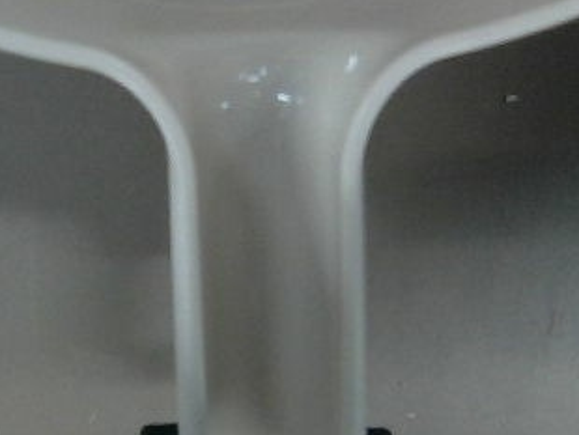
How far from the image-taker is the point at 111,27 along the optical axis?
0.18 m

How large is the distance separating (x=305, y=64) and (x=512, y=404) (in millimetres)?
131

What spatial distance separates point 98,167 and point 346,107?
0.273 ft

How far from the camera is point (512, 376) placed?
0.799ft

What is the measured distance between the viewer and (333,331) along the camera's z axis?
6.12 inches

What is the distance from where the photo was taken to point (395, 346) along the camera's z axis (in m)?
0.24

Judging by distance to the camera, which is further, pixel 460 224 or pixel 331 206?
pixel 460 224

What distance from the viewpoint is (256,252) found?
0.16m

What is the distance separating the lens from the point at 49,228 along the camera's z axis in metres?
0.22

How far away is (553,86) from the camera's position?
21.7 centimetres

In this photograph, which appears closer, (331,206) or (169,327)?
(331,206)

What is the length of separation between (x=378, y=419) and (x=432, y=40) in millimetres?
129

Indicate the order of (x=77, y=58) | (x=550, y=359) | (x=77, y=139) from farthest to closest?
(x=550, y=359)
(x=77, y=139)
(x=77, y=58)

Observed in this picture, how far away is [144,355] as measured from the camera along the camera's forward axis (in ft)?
0.77

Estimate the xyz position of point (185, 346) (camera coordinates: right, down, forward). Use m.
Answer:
(-0.018, 0.022, 0.150)

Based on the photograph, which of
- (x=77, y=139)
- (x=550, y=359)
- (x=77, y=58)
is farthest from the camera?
(x=550, y=359)

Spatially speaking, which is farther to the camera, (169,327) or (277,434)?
(169,327)

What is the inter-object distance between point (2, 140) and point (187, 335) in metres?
0.09

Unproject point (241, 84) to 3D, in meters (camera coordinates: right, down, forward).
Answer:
(-0.009, -0.024, 0.163)

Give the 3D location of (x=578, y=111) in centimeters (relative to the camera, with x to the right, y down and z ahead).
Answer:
(6.9, -2.5, 21.9)

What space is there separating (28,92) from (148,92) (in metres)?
0.07

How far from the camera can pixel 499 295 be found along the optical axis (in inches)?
9.24
